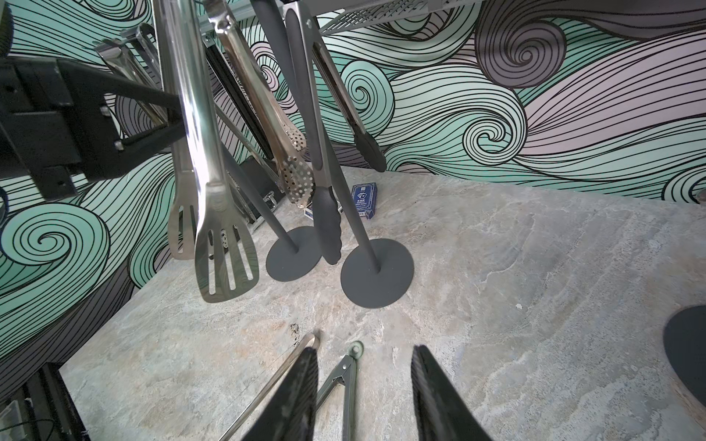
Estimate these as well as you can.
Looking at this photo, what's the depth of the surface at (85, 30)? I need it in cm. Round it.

52

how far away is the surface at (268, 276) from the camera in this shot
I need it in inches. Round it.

21

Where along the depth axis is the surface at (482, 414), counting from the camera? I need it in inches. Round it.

12

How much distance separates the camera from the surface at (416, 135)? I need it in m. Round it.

0.58

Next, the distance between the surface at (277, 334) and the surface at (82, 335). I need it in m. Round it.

0.55

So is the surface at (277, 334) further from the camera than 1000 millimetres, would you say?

No.

